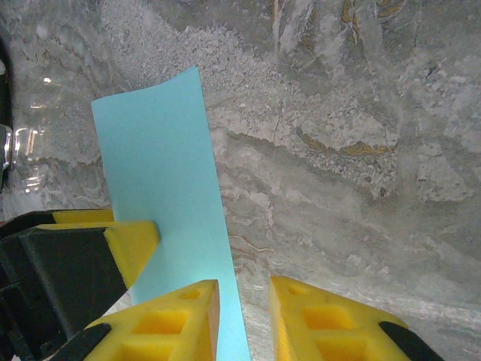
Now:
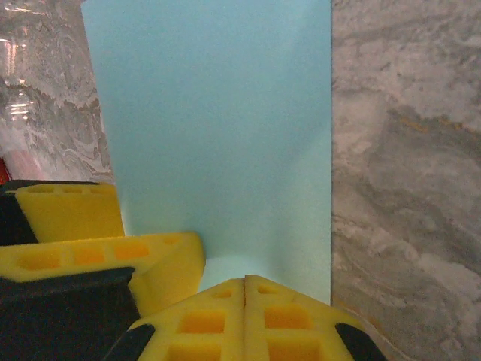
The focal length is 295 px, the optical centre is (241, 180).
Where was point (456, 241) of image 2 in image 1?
[257, 182]
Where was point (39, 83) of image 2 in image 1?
[58, 154]
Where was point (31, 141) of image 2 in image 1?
[47, 200]
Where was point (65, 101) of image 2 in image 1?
[77, 162]
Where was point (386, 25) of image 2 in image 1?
[219, 102]
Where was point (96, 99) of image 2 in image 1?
[100, 156]
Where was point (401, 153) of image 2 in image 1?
[234, 150]
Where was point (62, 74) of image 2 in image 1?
[76, 144]
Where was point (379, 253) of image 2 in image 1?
[238, 198]
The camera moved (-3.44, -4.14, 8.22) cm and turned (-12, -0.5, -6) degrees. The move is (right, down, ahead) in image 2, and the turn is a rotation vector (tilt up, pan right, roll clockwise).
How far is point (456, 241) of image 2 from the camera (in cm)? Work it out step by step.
Match in image 1: (257, 182)
Lens distortion: small
Corrected for the turn = (257, 182) rotated by (12, 0.5, 6) degrees = (263, 121)
Parallax in x = 263 − 456 = -193 px
Pixels from centre = 263 − 241 = 22 px
Depth = (focal length × move right − pixels from centre × move ahead) ÷ parallax = (295 × (-3.44) − 22 × 8.22) ÷ (-193) = (-1014.8 − 180.84) ÷ (-193) = -1195.64 ÷ (-193) = 6.2 cm
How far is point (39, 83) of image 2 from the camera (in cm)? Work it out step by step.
Match in image 1: (58, 154)
Lens distortion: small
Corrected for the turn = (58, 154) rotated by (12, 0.5, 6) degrees = (60, 70)
Parallax in x = 60 − 39 = 21 px
Pixels from centre = 60 − 241 = -181 px
Depth = (focal length × move right − pixels from centre × move ahead) ÷ parallax = (295 × (-3.44) − (-181) × 8.22) ÷ 21 = (-1014.8 − (-1487.82)) ÷ 21 = 473.02 ÷ 21 = 22.5 cm
